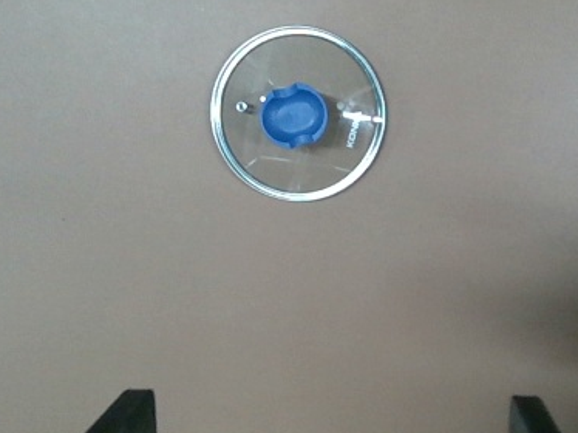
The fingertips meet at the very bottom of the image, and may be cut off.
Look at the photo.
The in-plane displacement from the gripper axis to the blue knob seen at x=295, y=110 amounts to 5.9cm left and 11.3cm up.
